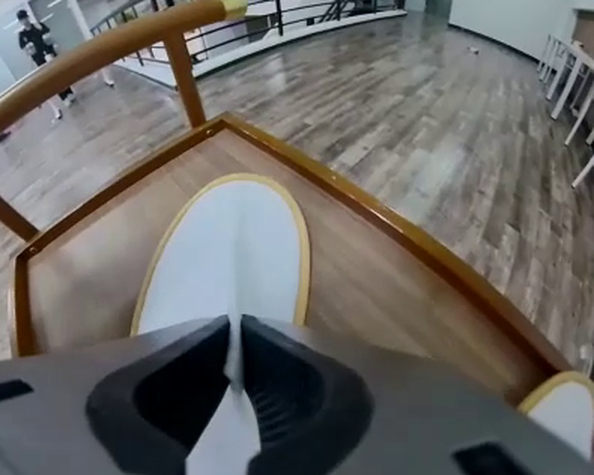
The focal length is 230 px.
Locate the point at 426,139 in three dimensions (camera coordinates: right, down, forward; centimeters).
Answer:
(82.7, -57.6, 131.4)

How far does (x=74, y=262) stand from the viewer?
0.462 ft

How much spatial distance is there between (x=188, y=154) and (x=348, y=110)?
155.3 centimetres

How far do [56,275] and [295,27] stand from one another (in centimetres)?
402.4

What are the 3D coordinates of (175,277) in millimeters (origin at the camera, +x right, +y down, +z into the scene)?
(-77, 28, 133)

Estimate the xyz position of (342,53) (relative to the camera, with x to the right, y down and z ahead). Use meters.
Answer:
(0.627, -2.037, 2.160)

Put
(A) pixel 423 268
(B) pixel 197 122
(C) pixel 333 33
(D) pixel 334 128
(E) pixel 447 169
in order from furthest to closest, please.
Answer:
(C) pixel 333 33 → (D) pixel 334 128 → (E) pixel 447 169 → (B) pixel 197 122 → (A) pixel 423 268

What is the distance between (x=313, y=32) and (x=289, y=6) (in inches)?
21.90

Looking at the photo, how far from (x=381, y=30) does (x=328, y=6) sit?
981 mm

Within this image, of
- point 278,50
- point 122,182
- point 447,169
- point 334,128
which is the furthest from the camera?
point 278,50

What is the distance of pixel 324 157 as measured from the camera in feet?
3.958

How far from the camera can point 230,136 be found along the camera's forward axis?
0.752 feet

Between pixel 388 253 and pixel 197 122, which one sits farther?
pixel 197 122

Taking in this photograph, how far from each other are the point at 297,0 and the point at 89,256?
13.960ft

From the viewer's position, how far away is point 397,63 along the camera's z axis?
2.013m

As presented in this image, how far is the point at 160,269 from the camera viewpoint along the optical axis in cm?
13.5

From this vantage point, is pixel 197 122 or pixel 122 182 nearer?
pixel 122 182

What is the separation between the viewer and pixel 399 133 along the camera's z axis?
1337 mm

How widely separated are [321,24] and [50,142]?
4.253m

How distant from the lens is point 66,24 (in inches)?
65.84

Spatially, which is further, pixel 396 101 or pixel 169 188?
pixel 396 101

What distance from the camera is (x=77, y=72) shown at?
0.095 m

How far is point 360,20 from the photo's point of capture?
3135 millimetres
